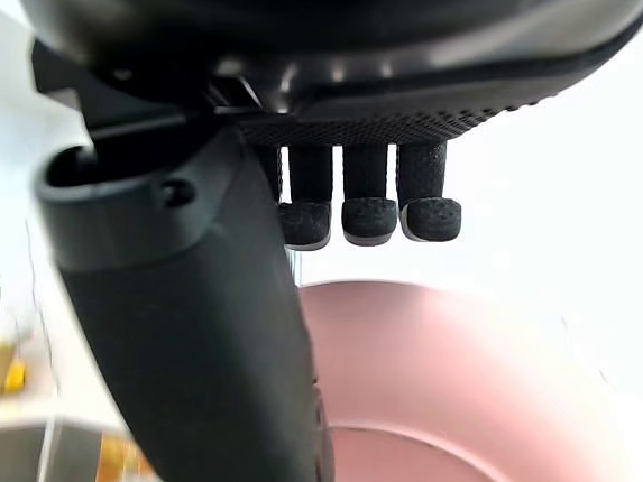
the spot at (517, 237) depth from viewpoint = 39.0 centimeters
camera depth of the spot at (260, 145) = 9.8 centimeters
distant one of the spot at (62, 27), the spot at (551, 406) = The spot at (551, 406)
deeper object, the spot at (578, 179) vs the spot at (443, 135) = The spot at (578, 179)
